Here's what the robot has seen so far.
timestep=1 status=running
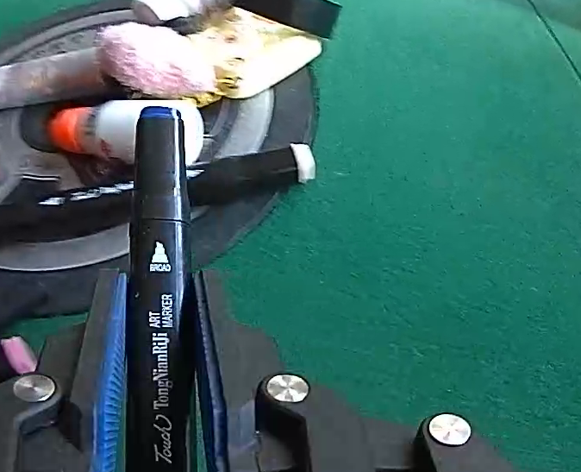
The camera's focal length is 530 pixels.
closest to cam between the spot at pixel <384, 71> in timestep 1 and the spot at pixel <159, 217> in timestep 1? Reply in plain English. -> The spot at pixel <159, 217> in timestep 1 is the nearer one.
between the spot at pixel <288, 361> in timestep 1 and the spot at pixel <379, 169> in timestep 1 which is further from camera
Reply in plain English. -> The spot at pixel <379, 169> in timestep 1 is more distant.
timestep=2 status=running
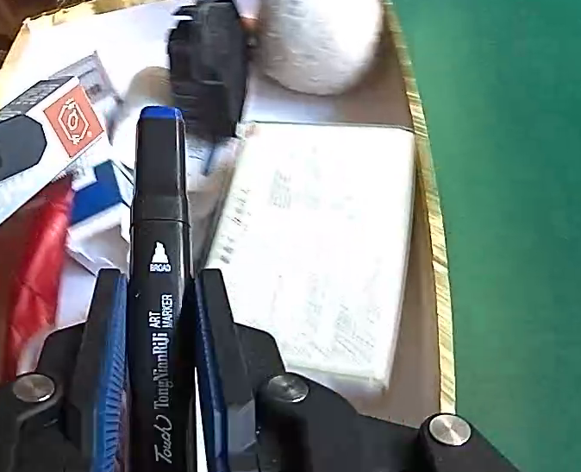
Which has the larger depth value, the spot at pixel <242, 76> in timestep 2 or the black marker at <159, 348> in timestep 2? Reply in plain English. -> My answer is the spot at pixel <242, 76> in timestep 2.
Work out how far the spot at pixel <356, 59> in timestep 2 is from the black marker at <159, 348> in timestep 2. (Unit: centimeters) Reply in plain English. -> Estimated: 18.0 cm.
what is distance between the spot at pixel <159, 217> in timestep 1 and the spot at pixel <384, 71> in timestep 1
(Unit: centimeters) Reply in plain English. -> Around 17.1 cm.
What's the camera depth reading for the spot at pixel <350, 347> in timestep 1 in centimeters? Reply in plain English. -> I'd say 17.3 cm.
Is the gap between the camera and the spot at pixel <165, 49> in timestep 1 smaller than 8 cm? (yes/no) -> No
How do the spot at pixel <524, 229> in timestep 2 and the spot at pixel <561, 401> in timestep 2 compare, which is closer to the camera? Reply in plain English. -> The spot at pixel <561, 401> in timestep 2 is closer to the camera.
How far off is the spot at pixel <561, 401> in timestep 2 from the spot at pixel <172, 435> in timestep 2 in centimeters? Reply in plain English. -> Looks like 16.0 cm.
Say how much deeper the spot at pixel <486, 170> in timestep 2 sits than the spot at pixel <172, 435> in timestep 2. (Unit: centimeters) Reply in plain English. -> Depth difference is 14.6 cm.
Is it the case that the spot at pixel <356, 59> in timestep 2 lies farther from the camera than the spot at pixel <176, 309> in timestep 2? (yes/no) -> Yes
